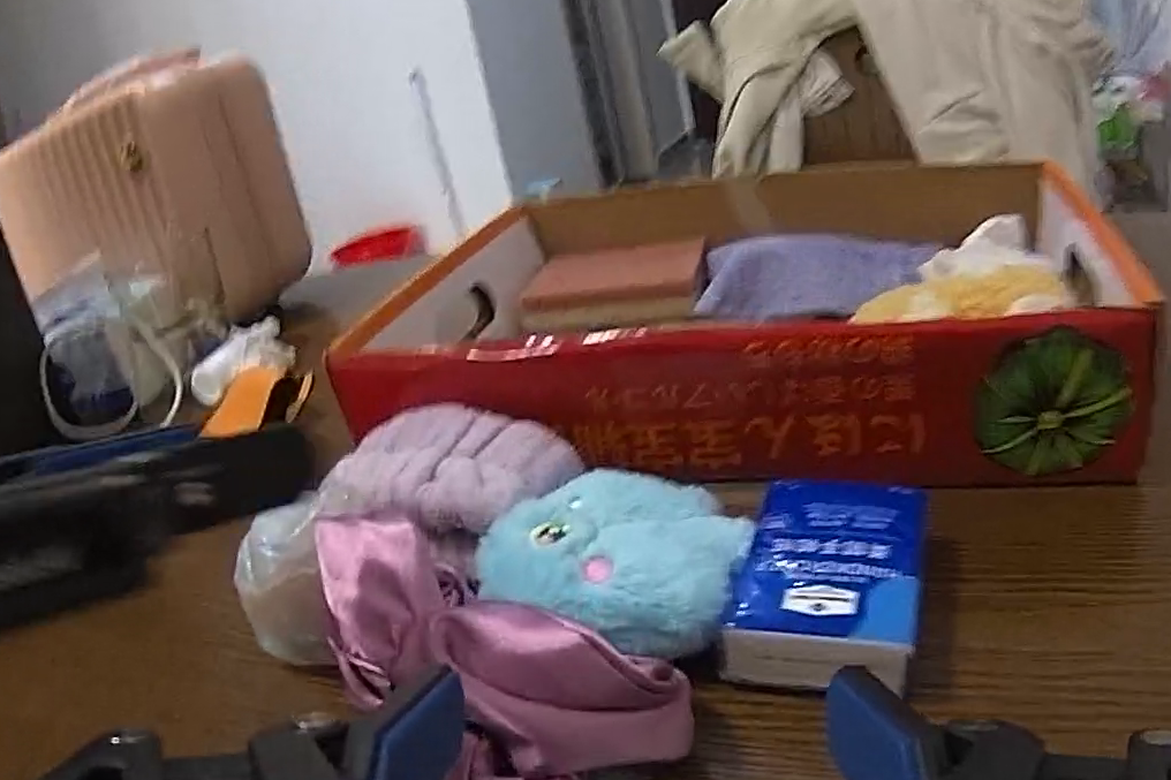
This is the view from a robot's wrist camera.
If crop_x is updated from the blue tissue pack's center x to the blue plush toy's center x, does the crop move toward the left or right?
left
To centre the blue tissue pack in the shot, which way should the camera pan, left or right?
right
